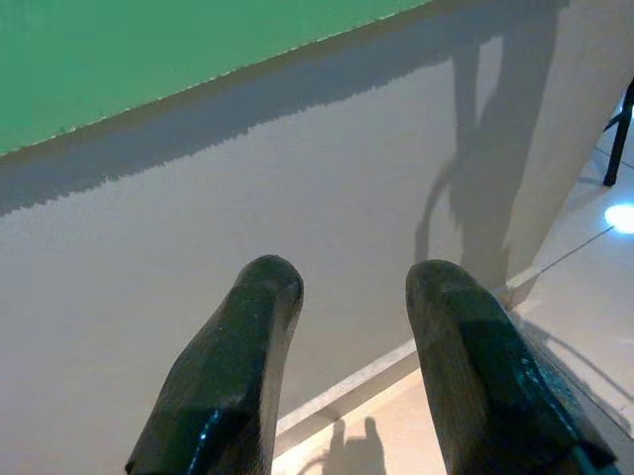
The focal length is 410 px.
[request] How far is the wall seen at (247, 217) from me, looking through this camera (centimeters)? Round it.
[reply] 30 centimeters
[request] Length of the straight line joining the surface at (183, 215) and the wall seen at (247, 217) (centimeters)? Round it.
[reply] 5 centimeters
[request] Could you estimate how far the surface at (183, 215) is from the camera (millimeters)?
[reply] 265 millimeters
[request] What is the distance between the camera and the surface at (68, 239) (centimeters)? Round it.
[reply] 23 centimeters
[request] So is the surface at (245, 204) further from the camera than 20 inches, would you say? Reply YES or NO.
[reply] NO
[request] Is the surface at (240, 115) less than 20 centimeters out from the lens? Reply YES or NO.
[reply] NO
